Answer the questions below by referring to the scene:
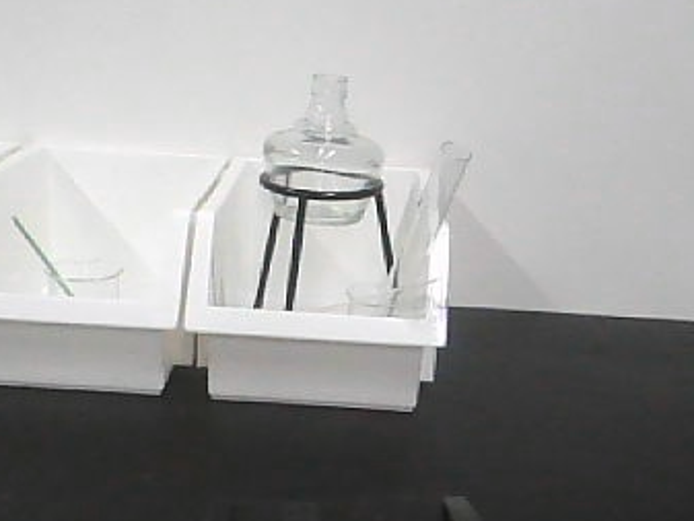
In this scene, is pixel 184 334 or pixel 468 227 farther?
pixel 468 227

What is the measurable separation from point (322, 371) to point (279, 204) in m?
0.118

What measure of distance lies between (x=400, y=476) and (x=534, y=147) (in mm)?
363

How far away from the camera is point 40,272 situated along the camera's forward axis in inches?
31.04

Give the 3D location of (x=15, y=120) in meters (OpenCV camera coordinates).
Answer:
(-0.265, -0.112, 0.817)

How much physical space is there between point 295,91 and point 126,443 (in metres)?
0.349

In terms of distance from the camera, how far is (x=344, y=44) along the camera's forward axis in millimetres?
806

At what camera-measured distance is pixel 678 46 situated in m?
0.809

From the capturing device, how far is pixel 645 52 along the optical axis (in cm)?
81.0

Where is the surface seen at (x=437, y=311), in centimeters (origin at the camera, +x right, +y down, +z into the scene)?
(5.5, 3.2, 62.3)

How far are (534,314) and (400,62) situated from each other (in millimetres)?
236

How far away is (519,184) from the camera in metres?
0.843

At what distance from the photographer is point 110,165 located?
82.7cm

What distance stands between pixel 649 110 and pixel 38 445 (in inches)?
21.13

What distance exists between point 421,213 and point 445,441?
0.152 m

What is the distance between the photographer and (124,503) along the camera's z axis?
20.32 inches

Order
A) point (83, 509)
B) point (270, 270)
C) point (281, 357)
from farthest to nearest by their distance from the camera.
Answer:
point (270, 270) > point (281, 357) > point (83, 509)

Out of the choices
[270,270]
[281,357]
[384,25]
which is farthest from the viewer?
[384,25]

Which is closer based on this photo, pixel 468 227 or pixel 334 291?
pixel 334 291

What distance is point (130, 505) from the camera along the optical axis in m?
0.514

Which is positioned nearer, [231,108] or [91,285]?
[91,285]

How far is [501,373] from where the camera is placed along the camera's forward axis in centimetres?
72.5

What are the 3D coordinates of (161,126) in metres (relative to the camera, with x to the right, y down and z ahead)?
(-0.150, -0.108, 0.824)
